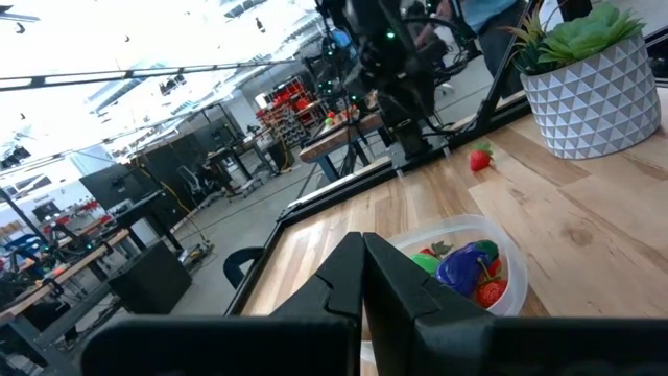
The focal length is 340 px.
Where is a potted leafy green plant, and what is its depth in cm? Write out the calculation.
Location: (580, 62)
Endpoints: (572, 21), (601, 155)
Size in pixels = sqrt((601 - 572)^2 + (155 - 21)^2) = 137 px
True size ≈ 17.6 cm
Depth = focal length * true size / size in pixels = 340 * 17.6 / 137 = 43.7 cm
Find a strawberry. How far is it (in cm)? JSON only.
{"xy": [481, 156], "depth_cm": 58.4}
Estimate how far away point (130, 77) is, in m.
5.114
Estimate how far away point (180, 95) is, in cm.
549.6
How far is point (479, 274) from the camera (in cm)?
30.0
